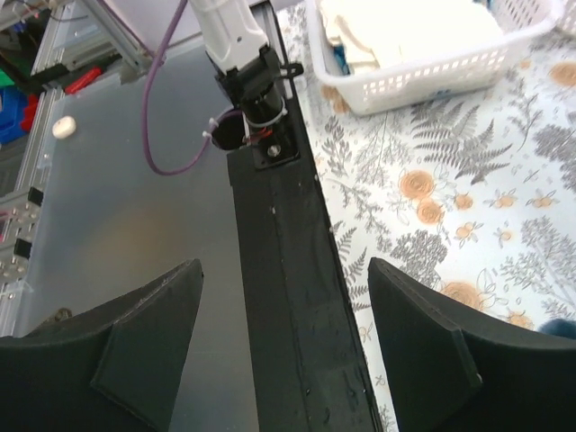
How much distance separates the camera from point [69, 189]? Roughly 642 mm.
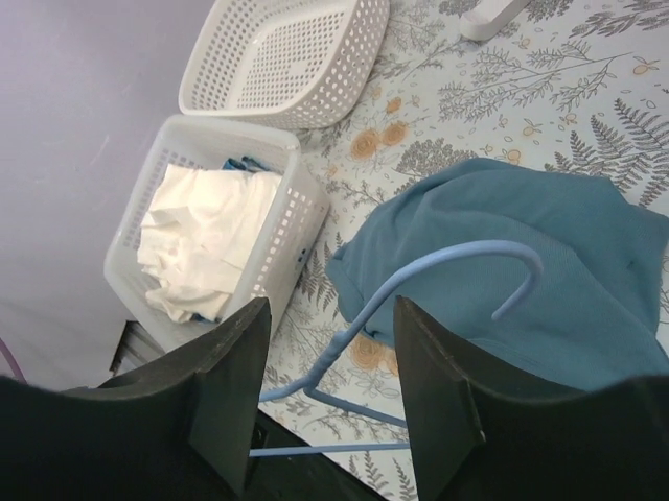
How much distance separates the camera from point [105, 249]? Roughly 691 mm.
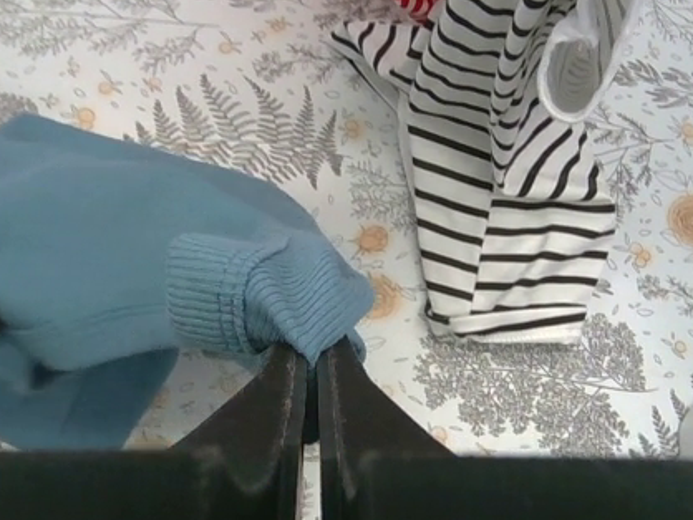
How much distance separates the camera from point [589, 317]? Roughly 443 mm.
